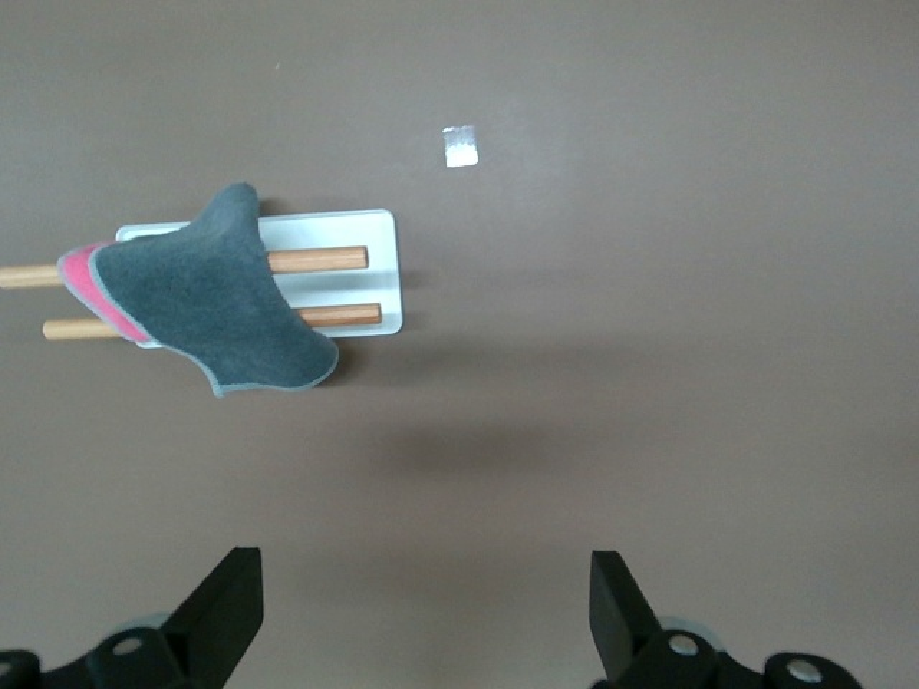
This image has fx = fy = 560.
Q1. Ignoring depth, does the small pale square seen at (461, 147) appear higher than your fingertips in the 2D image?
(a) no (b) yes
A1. (b) yes

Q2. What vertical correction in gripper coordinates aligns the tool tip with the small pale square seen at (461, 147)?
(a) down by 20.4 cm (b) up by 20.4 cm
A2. (b) up by 20.4 cm

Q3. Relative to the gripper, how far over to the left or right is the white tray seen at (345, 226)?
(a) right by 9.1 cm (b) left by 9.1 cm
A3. (b) left by 9.1 cm

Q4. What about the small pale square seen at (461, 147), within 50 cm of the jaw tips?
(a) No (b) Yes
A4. (b) Yes

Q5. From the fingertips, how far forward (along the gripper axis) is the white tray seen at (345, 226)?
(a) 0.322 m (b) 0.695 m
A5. (a) 0.322 m

